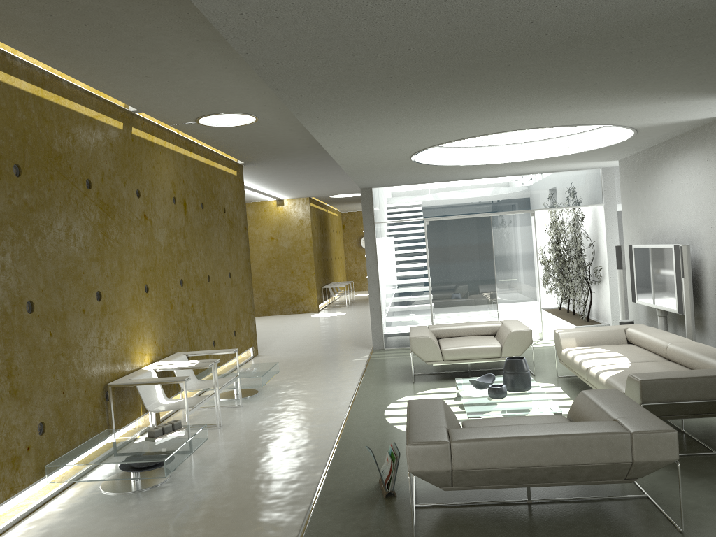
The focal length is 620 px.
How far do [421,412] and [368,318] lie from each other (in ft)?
36.3

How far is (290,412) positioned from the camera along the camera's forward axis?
21.9 ft

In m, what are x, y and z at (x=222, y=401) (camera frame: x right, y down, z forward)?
(-1.64, 1.59, 7.46)

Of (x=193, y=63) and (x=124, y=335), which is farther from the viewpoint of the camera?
(x=124, y=335)

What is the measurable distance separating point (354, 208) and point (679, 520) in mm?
20882

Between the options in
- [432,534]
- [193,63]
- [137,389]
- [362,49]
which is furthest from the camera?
[137,389]

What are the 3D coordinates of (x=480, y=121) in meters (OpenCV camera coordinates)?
(1.05, -1.26, 5.32)

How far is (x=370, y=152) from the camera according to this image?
6.53m

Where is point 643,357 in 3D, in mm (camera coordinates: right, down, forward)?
(2771, 865, 6016)

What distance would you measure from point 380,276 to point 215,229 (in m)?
2.89

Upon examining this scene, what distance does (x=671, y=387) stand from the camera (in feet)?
14.8

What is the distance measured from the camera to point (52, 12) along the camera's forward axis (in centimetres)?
387

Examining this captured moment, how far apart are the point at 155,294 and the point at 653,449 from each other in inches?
202

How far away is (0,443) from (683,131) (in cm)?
707

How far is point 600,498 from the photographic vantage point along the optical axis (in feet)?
12.8

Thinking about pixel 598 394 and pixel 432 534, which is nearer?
pixel 432 534

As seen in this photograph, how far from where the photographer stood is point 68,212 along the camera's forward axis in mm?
5151

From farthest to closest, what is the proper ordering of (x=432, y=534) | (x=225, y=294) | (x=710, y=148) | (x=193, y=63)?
(x=225, y=294)
(x=710, y=148)
(x=193, y=63)
(x=432, y=534)

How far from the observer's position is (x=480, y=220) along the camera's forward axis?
33.2 ft

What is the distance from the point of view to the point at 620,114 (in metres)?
5.51

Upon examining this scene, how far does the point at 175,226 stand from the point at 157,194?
0.58 metres

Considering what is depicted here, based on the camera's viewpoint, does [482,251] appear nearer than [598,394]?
No

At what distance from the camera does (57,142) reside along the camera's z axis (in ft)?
16.6
